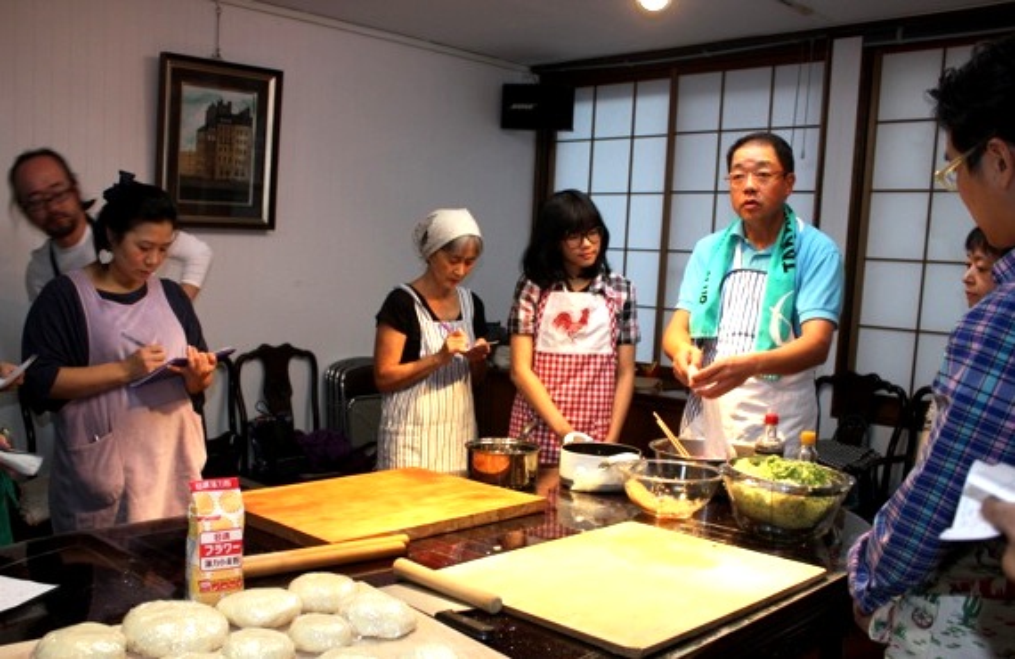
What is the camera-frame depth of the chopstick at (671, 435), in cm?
200.1
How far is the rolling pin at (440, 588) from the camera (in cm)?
131.5
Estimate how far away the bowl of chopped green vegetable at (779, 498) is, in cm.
168.0
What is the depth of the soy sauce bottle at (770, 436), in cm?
193.8
